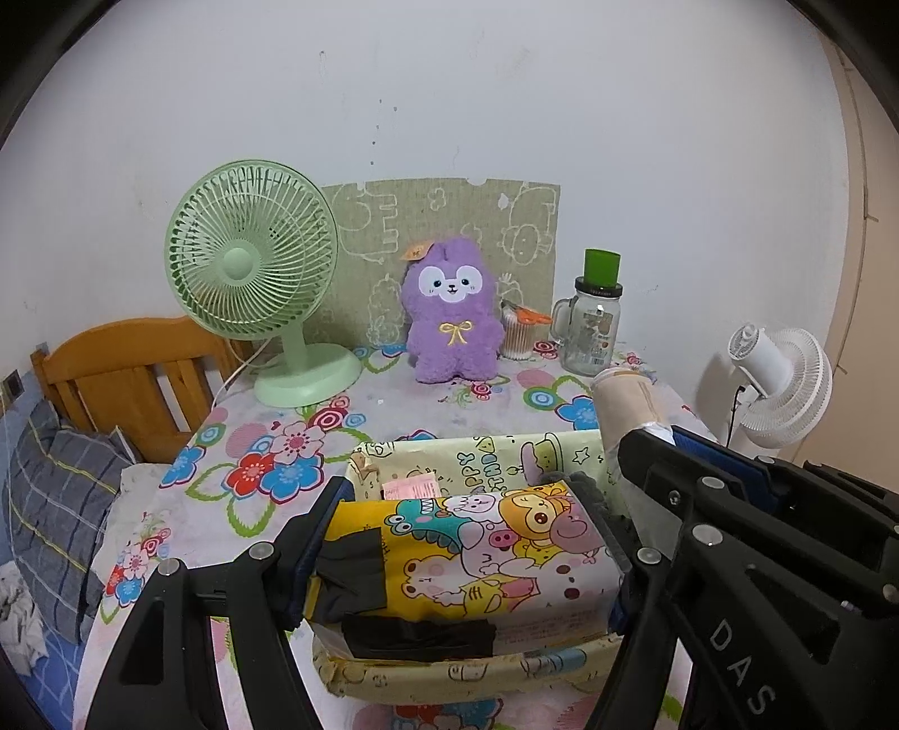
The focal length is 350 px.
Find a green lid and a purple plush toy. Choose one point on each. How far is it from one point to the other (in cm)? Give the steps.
Green lid: pixel (602, 269), depth: about 42.8 cm
Purple plush toy: pixel (453, 320), depth: about 46.4 cm
Gap across the image: about 22.0 cm
Depth gap = 46.4 - 42.8 = 3.6 cm
Total distance = sqrt(gap across the image^2 + depth gap^2) = sqrt(22.0^2 + 3.6^2) = 22.3 cm
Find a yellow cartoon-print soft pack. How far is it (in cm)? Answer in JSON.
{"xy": [472, 551], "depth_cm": 8.2}
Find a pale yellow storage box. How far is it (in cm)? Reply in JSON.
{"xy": [484, 455], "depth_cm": 23.4}
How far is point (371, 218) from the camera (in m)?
0.495
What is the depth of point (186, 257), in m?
0.282
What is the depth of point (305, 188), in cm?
29.1
